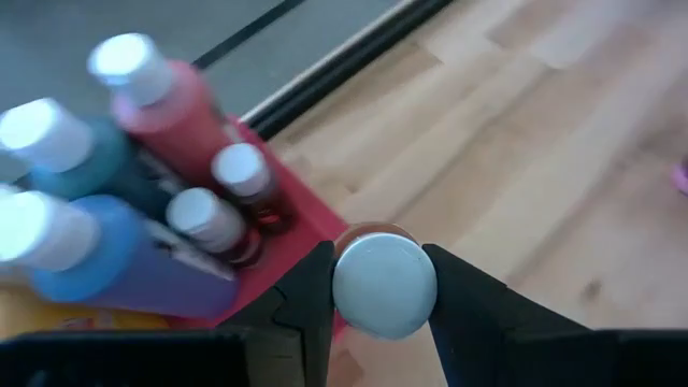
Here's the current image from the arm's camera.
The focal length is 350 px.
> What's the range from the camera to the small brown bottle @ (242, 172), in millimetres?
205 mm.
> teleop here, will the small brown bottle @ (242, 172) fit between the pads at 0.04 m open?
Yes.
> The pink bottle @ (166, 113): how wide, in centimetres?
4.8 cm.
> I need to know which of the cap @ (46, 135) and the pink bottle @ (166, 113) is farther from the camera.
The pink bottle.
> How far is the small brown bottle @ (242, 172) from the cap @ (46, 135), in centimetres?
8.9 cm.
